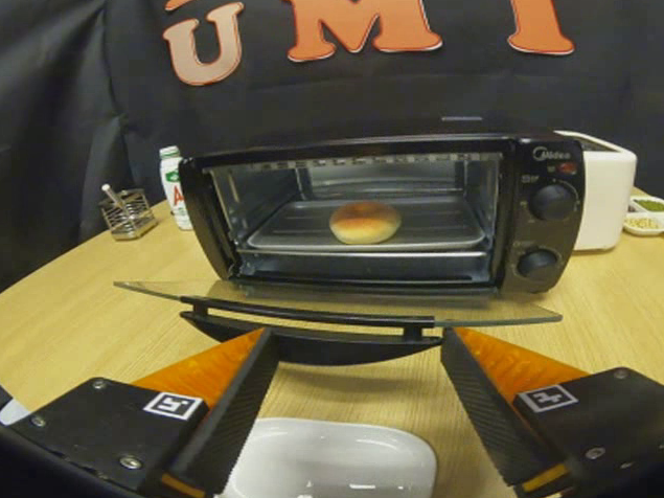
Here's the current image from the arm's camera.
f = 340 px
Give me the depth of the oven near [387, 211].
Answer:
~35.2 centimeters
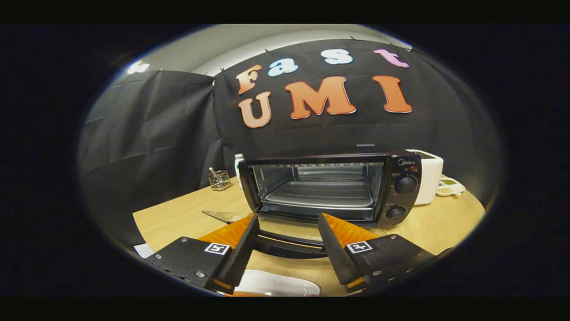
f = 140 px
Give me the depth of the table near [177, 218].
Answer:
~35.7 centimeters
